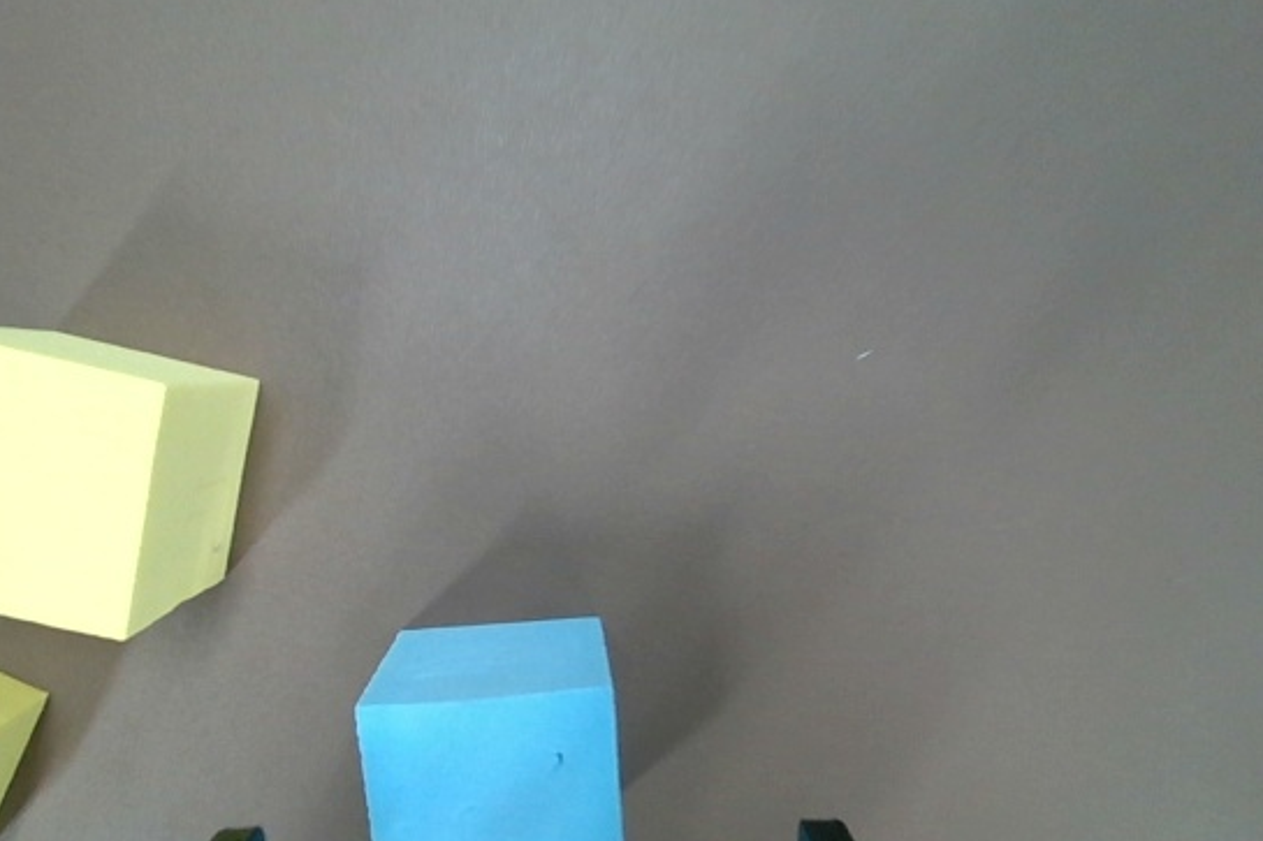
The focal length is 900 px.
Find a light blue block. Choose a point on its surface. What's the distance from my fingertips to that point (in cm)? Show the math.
Where the fingertips would meet: pixel (534, 839), depth ≈ 16.4 cm
Light blue block: pixel (487, 742), depth ≈ 21.0 cm
Forward = object depth − fingertip depth = 21.0 − 16.4 = 4.6 cm
Right of the fingertips ≈ -1.4 cm
Down from the fingertips ≈ -0.6 cm
Total distance = √(forward² + right² + down²) = √(4.6² + (-1.4)² + (-0.6)²) = 4.8 cm
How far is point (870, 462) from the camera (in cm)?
25.8
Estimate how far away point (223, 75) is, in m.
0.24
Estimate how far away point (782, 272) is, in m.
0.25
